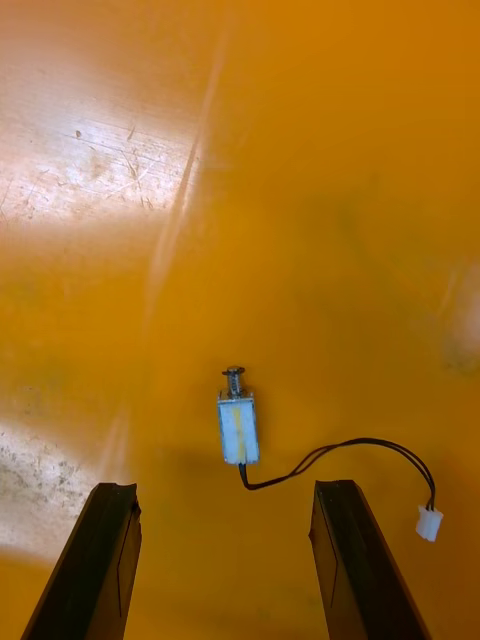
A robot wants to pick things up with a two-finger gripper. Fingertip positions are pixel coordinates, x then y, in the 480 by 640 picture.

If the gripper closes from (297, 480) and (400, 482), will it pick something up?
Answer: No

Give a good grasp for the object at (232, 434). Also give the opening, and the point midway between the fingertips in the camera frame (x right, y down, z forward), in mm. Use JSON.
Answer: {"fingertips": [[185, 411], [292, 405]], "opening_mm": 34, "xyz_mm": [3, 31, 124]}

